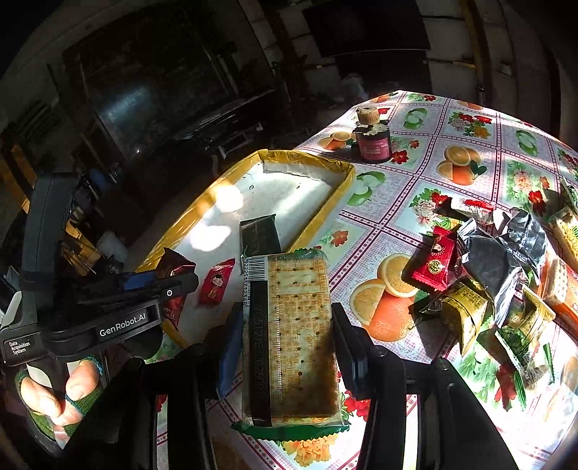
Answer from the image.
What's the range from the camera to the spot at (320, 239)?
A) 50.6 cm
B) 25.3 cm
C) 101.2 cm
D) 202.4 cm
B
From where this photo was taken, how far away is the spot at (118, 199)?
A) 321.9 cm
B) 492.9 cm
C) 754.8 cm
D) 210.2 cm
D
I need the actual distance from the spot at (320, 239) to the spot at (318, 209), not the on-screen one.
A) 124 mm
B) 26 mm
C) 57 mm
C
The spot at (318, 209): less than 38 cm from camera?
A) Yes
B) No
A
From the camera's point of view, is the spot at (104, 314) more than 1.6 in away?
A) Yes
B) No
A
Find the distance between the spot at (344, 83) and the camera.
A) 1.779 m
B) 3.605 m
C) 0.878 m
A
